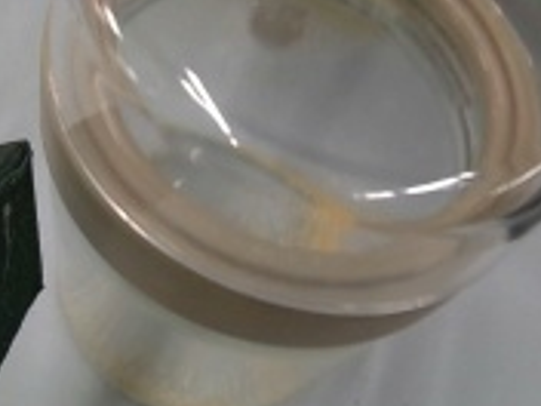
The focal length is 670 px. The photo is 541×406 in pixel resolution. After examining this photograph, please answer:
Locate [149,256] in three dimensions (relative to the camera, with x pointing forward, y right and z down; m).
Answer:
(0.086, -0.016, 0.007)

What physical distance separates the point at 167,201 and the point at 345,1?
2.33 inches

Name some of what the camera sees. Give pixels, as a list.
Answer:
- jar [305,124]

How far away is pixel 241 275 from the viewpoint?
0.084m

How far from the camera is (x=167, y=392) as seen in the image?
0.161m

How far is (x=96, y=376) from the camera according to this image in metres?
0.165

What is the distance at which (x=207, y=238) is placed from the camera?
0.085 meters

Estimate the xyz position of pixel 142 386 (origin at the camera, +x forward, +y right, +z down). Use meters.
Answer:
(0.161, -0.031, 0.044)

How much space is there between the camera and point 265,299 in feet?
0.277

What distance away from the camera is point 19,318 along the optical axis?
0.095 meters

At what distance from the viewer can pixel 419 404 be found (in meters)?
0.183

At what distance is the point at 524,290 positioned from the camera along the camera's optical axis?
0.207 metres
